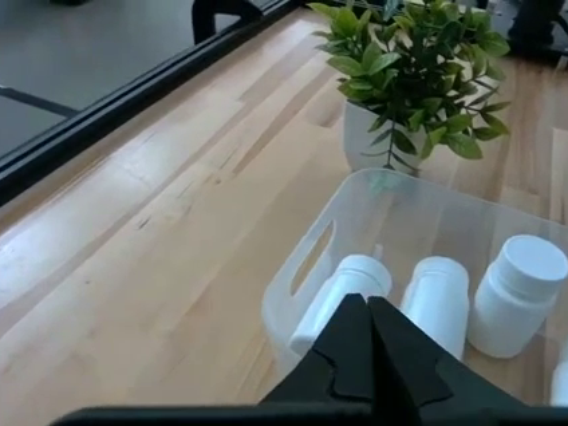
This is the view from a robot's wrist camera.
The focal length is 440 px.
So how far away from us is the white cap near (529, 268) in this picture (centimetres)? Roughly 23.3 centimetres.
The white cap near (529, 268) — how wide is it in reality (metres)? Roughly 0.035 metres.
